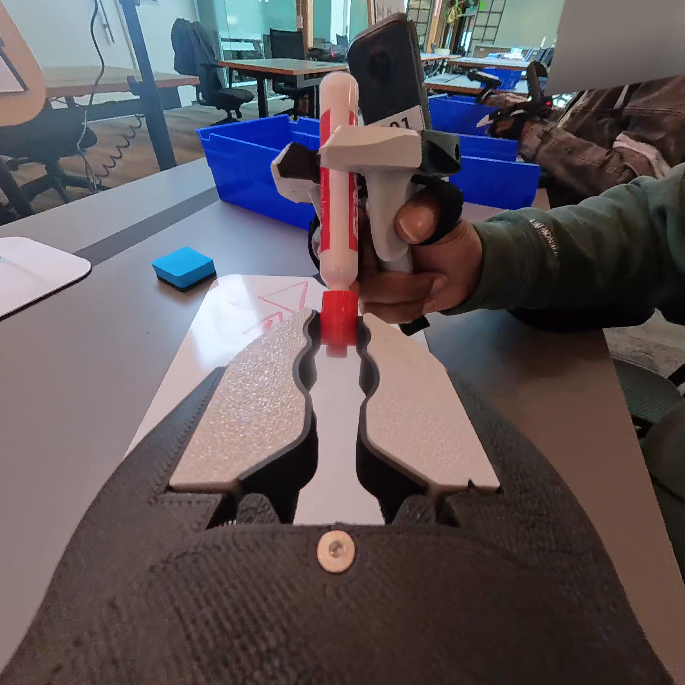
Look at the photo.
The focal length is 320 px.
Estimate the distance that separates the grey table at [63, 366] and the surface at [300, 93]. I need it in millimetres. 4027 mm
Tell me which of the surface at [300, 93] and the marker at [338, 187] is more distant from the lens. the surface at [300, 93]
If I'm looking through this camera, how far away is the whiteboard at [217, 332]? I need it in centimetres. 30.2 cm
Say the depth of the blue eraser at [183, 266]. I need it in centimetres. 34.6 cm
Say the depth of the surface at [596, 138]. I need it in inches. 27.2 in
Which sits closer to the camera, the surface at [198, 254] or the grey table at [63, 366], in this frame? the grey table at [63, 366]
